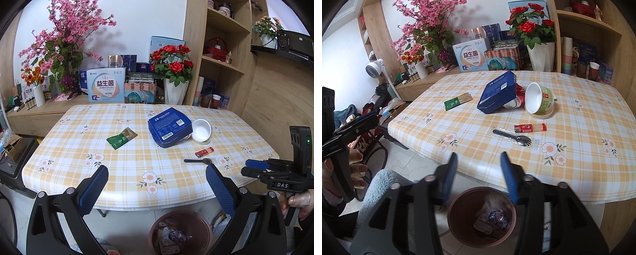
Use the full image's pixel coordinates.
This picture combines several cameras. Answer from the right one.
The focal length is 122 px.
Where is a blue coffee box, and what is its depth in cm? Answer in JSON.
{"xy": [498, 93], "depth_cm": 31.3}
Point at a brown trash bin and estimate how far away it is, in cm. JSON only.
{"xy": [481, 215], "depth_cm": 52.7}
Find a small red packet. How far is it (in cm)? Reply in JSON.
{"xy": [530, 128], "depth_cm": 29.2}
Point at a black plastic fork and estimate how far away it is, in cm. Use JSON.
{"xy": [513, 137], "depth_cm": 29.2}
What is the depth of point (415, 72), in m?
1.217
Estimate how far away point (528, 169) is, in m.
0.225
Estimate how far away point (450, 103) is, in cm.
47.0
